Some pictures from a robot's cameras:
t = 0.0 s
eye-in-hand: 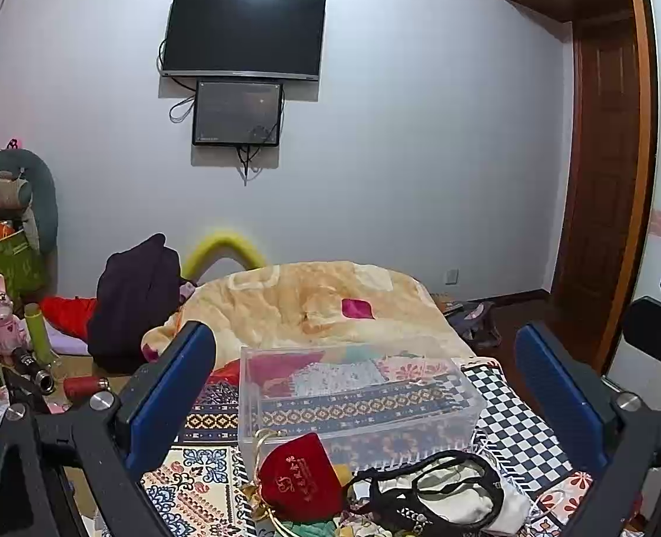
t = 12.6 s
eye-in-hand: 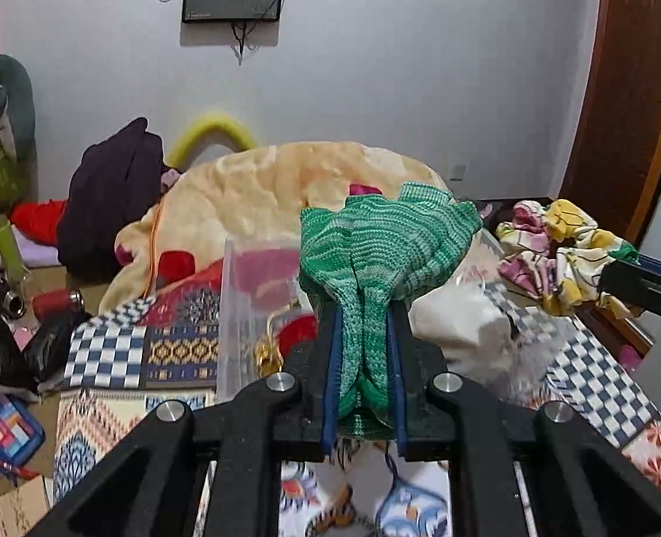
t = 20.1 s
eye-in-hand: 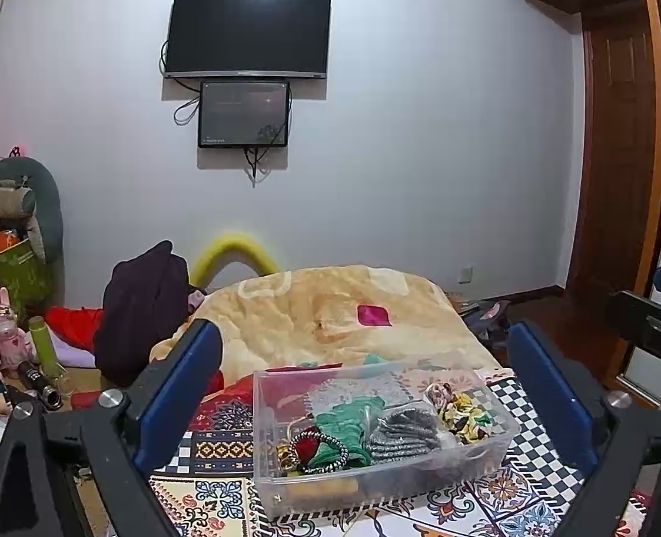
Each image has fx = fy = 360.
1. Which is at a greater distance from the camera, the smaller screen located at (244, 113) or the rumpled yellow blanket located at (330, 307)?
the smaller screen
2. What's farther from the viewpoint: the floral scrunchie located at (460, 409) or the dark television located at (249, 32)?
the dark television
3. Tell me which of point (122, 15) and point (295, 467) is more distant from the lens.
point (122, 15)
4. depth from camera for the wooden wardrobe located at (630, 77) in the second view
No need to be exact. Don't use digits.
one hundred thirty-one centimetres
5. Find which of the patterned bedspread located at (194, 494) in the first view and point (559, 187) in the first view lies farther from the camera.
point (559, 187) in the first view
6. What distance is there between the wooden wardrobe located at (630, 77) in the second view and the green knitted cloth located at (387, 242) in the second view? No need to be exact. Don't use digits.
two hundred thirty centimetres
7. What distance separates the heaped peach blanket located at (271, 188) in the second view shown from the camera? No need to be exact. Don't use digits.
seventy-nine centimetres
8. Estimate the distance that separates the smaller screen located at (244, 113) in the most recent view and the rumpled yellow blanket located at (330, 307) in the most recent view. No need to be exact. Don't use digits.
ninety-six centimetres
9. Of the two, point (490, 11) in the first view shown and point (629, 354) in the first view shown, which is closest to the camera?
point (629, 354) in the first view shown
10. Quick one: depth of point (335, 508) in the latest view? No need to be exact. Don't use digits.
thirty centimetres
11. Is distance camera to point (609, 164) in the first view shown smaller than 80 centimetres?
no
